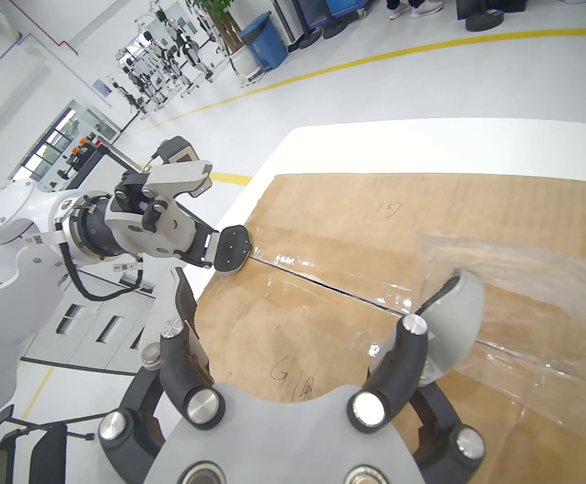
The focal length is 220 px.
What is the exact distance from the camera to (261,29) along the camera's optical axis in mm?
2649

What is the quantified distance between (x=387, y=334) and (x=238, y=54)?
4082mm

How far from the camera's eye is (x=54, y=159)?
11.897 ft

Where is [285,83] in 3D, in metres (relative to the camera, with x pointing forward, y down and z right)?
(2.543, -1.963, -0.038)

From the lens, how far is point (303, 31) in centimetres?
279.3

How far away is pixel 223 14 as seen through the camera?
269.9cm

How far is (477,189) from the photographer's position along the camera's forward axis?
0.149m

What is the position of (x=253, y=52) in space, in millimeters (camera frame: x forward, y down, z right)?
(2894, -2727, -495)

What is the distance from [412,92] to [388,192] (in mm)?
1736

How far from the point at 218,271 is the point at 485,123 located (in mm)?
501

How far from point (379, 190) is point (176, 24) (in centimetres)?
527.4

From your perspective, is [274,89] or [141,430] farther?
[274,89]

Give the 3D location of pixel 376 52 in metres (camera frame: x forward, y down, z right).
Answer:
(1.891, -1.801, 0.811)

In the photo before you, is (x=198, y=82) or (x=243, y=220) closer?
(x=243, y=220)

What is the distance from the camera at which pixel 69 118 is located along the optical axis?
11.824 feet

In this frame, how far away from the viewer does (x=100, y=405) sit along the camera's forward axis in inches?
53.51

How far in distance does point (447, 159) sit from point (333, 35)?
133.76 inches

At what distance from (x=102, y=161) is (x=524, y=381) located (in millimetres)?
928

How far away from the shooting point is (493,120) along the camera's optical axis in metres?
0.347

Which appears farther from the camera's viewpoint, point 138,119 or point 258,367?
point 138,119

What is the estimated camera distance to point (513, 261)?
11.9cm

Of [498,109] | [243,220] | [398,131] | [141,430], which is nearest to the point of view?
[141,430]

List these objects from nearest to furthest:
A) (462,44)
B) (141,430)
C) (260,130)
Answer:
(141,430) < (462,44) < (260,130)
